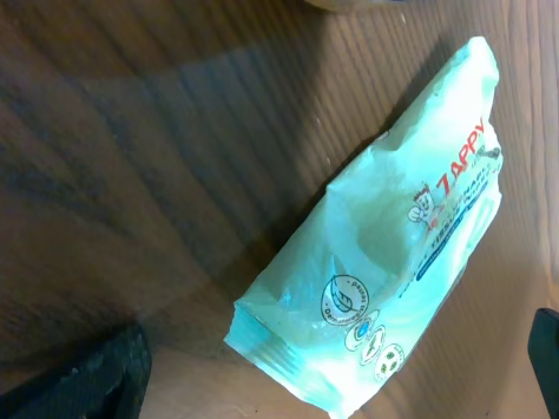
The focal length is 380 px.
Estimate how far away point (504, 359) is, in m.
0.29
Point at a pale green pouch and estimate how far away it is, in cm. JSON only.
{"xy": [336, 308], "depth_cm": 11.0}
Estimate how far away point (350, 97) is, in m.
0.13
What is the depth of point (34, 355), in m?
0.08
